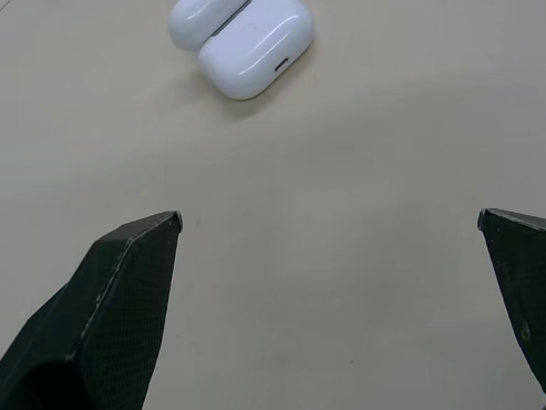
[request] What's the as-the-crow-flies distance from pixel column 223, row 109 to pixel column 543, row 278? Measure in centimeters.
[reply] Approximately 13.5 cm.
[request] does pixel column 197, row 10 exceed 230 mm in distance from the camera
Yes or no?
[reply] No.
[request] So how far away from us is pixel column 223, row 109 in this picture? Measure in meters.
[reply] Its depth is about 0.180 m.
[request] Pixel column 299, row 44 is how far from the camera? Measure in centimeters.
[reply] About 16.6 cm from the camera.
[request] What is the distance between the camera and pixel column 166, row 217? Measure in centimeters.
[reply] Looks like 9.7 cm.
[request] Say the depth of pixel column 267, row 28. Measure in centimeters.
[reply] It's roughly 16.3 cm from the lens.
